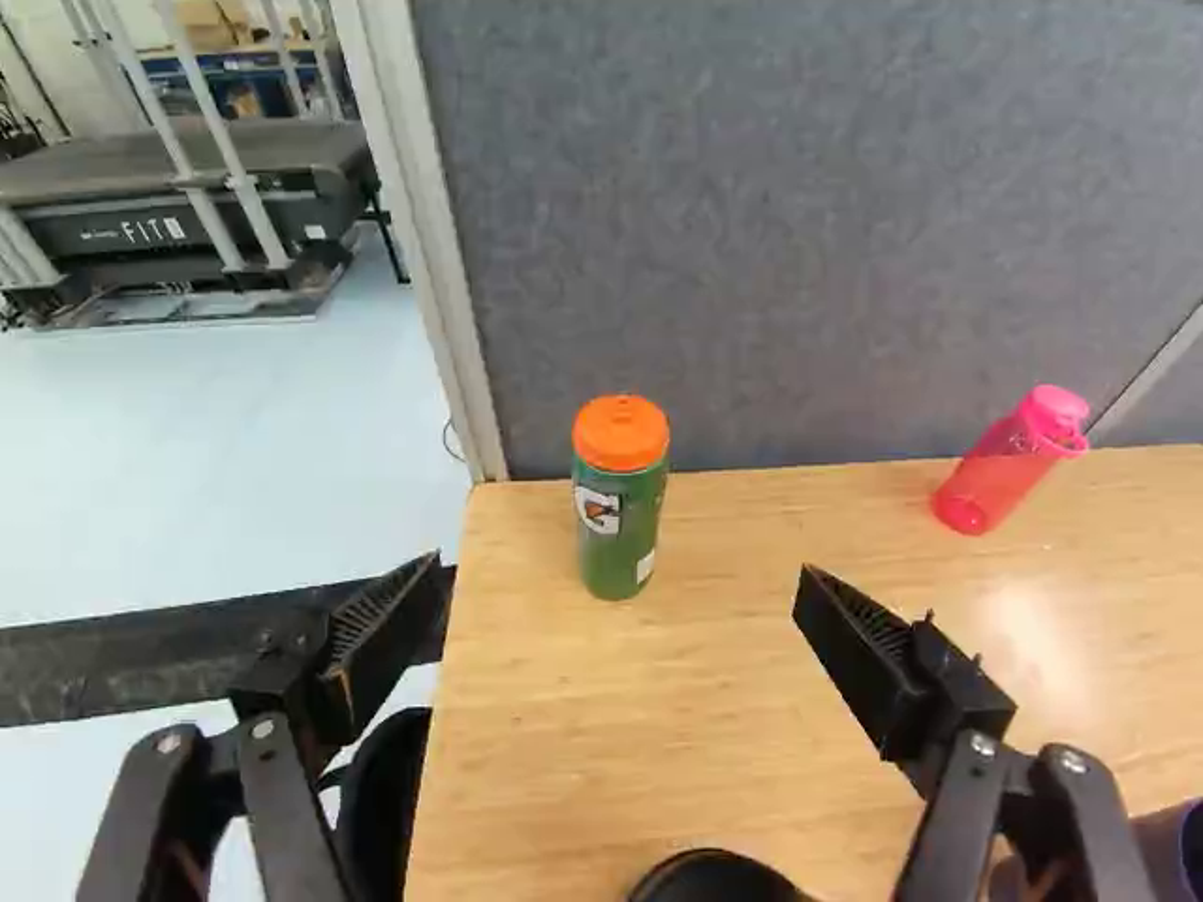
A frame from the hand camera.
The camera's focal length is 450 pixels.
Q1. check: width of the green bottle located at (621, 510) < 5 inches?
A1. Yes

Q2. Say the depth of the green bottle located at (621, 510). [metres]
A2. Close to 0.332 metres.

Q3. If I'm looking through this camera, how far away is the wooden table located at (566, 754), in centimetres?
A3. About 34.8 centimetres.

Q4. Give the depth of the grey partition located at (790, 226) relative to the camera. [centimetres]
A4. I'd say 38.6 centimetres.

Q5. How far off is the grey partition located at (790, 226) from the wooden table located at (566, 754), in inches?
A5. I'd say 18.6 inches.

